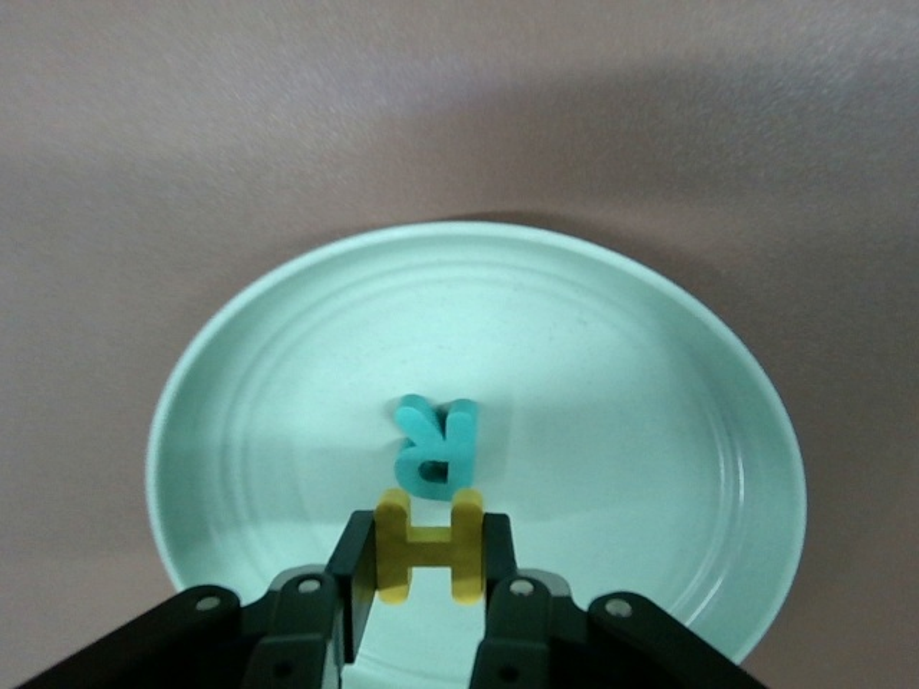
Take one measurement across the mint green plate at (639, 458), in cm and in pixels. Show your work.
Physical size ≈ 17.8 cm
Edge pixels: (165, 387), (801, 463)
Size in pixels = √((801 - 165)² + (463 - 387)²) = 641 px
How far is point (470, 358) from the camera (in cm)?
17.3
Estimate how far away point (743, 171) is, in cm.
15.2
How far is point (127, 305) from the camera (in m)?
0.18
